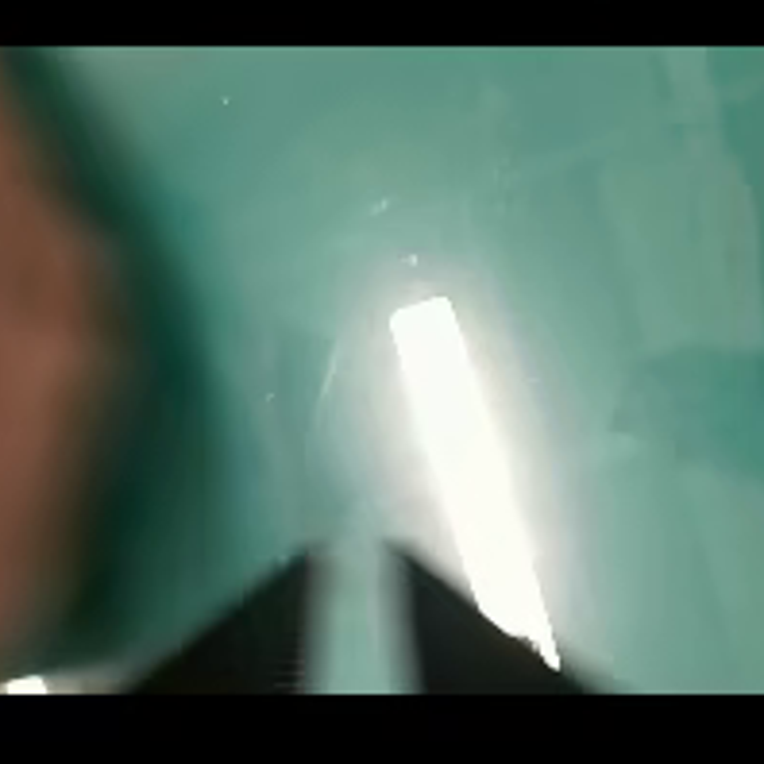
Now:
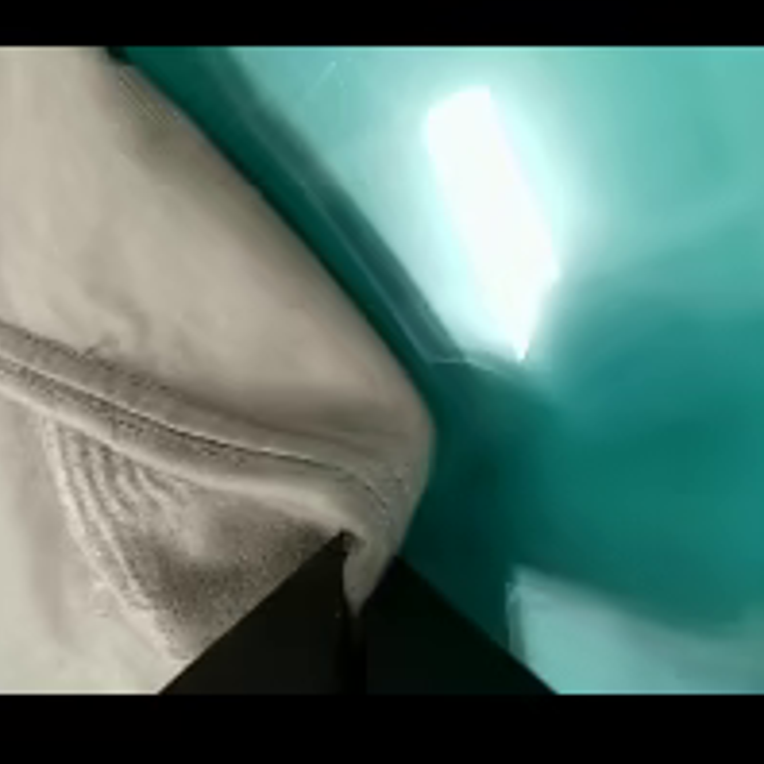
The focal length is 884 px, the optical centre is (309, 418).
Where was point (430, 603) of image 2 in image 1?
on the gripper
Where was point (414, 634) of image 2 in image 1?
on the gripper
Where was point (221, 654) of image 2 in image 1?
on the gripper
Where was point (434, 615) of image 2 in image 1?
on the gripper
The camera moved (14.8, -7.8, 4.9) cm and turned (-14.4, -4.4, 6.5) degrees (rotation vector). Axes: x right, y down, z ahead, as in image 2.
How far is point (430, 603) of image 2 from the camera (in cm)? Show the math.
Same point in image 1: it moves with the camera, so can't triangulate
Estimated depth ≈ 15.5 cm
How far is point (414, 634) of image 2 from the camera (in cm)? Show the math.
Same point in image 1: it moves with the camera, so can't triangulate
Estimated depth ≈ 14.5 cm
